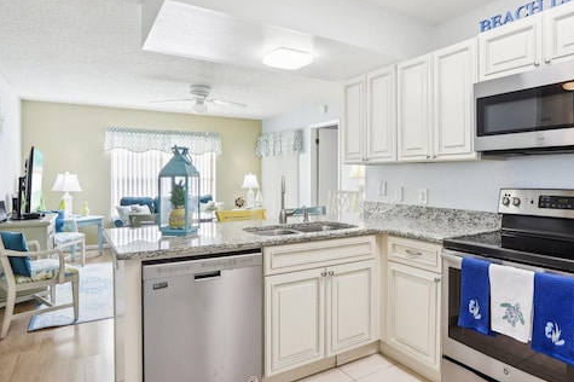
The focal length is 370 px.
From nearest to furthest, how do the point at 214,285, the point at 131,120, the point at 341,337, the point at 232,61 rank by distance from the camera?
the point at 214,285 → the point at 341,337 → the point at 232,61 → the point at 131,120

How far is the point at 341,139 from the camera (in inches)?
220

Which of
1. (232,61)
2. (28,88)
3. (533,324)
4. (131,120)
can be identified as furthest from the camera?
(131,120)

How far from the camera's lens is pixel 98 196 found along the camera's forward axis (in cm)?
662

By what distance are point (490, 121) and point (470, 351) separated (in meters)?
1.27

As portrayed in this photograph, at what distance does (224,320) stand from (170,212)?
71 centimetres

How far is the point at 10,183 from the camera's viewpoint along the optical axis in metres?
5.08

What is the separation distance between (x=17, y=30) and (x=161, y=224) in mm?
2339

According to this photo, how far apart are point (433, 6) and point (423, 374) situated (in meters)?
2.46

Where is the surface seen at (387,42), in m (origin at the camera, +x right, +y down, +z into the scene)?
(0.74, -1.08, 2.62)

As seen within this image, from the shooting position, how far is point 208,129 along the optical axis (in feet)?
24.5

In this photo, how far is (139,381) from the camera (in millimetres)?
1797

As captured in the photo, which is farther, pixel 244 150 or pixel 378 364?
pixel 244 150

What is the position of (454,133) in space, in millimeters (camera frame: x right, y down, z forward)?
(1084, -371, 2303)

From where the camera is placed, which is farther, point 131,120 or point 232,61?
point 131,120

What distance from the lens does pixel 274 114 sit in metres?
7.19

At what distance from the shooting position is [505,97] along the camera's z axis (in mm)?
1997

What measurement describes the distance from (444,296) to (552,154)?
1.04m

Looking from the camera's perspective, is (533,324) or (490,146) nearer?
(533,324)

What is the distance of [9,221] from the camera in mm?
3682

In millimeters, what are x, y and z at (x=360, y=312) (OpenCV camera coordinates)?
(482, 781, 2400)

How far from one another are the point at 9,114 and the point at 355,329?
5.23m

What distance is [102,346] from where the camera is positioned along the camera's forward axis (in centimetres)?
288
